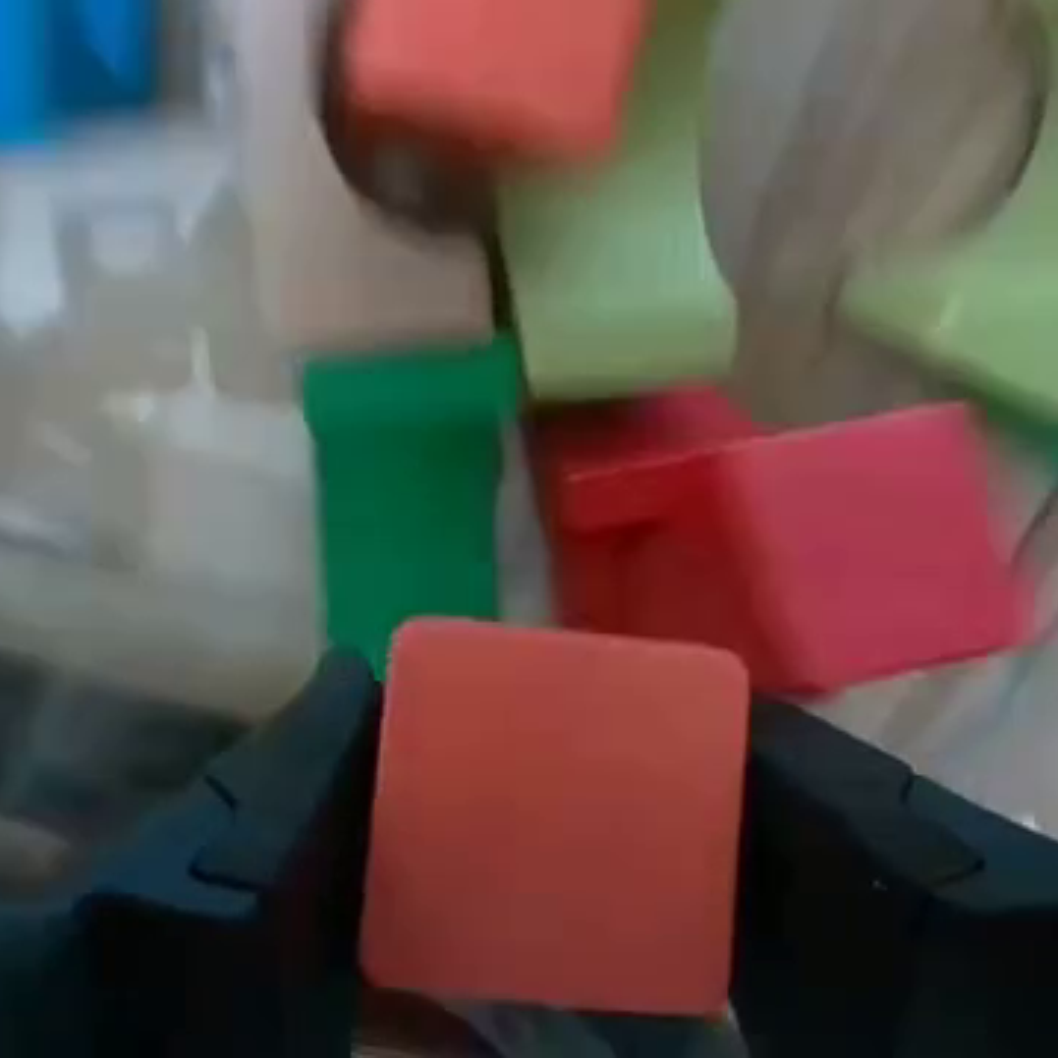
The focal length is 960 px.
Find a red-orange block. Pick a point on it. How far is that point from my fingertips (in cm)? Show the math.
Where the fingertips would meet: pixel (519, 704), depth ≈ 11.0 cm
Red-orange block: pixel (555, 817), depth ≈ 7.8 cm
Ahead = object depth - fingertip depth = 7.8 - 11.0 = -3.2 cm
Right of the fingertips ≈ 0.0 cm
Down from the fingertips ≈ 0.4 cm
Distance = sqrt(ahead^2 + right^2 + down^2) = sqrt((-3.2)^2 + 0.0^2 + 0.4^2) = 3.2 cm
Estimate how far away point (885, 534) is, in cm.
10.9
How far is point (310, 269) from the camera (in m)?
0.124
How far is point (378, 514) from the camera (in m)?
0.136
